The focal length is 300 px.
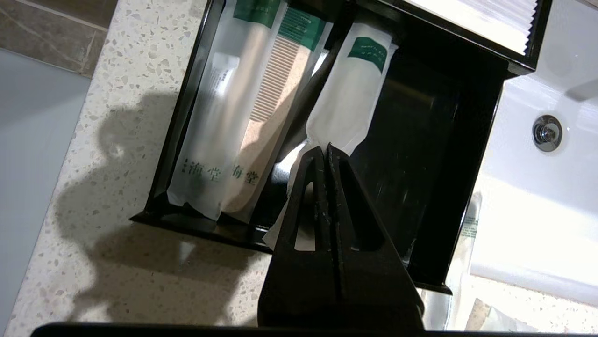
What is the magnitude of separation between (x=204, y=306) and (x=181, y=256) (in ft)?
0.133

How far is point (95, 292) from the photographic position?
20.4 cm

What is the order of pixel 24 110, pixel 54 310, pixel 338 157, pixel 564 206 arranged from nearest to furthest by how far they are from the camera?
pixel 338 157
pixel 54 310
pixel 24 110
pixel 564 206

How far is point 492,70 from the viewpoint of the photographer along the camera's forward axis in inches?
8.34

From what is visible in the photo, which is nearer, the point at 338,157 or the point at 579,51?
the point at 338,157

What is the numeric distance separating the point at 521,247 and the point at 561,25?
0.985 ft

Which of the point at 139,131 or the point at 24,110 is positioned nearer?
the point at 139,131

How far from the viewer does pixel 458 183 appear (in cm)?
22.3

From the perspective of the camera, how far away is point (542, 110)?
44.7 centimetres

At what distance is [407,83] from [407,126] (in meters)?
0.034

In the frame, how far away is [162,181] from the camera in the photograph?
182mm

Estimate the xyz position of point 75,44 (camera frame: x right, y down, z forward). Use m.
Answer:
(-0.316, -0.179, 0.427)

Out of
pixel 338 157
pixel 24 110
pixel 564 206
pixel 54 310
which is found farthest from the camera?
pixel 564 206

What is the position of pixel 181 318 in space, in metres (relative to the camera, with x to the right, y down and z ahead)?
(-0.084, 0.105, 0.216)

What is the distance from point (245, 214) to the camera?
0.213 m

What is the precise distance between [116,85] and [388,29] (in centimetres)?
18.7

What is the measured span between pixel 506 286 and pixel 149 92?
0.341 meters

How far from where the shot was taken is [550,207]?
1.491 feet

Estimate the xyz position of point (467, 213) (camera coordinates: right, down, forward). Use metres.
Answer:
(0.143, 0.036, 0.255)

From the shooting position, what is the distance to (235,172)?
20.9 centimetres

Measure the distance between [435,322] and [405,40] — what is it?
0.230 meters

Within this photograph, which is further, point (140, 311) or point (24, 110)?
point (24, 110)

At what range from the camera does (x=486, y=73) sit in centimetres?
21.7
